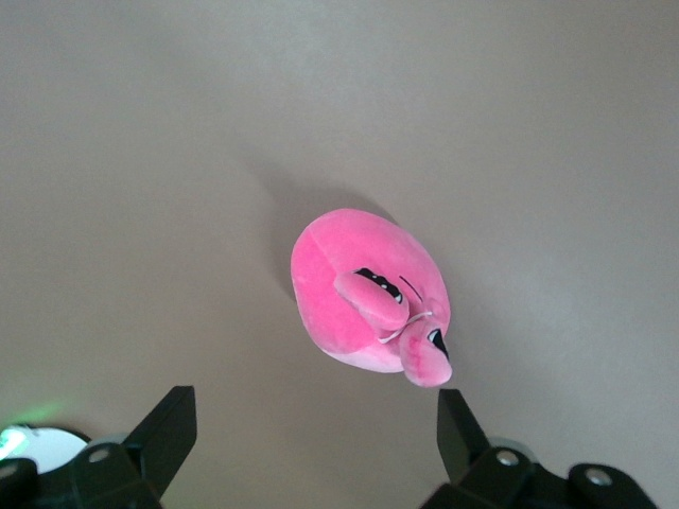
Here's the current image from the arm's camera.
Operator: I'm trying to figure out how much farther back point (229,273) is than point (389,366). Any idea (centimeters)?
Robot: 11.1 cm
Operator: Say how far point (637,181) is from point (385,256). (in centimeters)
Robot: 29.6 cm
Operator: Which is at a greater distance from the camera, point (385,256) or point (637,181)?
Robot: point (637,181)
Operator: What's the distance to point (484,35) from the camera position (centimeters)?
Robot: 41.3 cm
